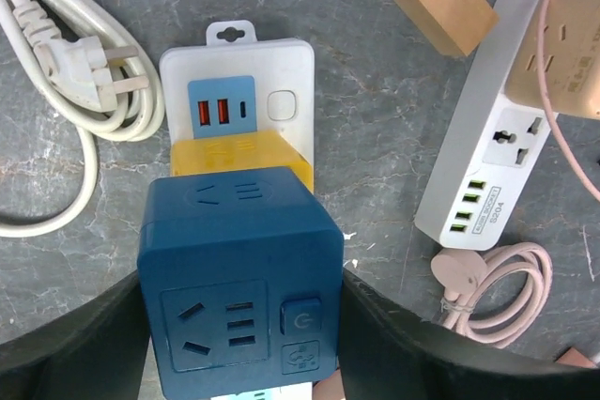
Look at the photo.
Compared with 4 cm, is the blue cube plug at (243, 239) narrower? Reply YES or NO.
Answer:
NO.
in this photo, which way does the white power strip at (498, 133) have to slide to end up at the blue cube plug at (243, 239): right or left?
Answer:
Left.
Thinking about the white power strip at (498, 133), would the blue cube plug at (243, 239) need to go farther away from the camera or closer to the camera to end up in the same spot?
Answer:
Farther.
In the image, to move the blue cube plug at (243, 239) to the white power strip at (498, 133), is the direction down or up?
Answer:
Up.
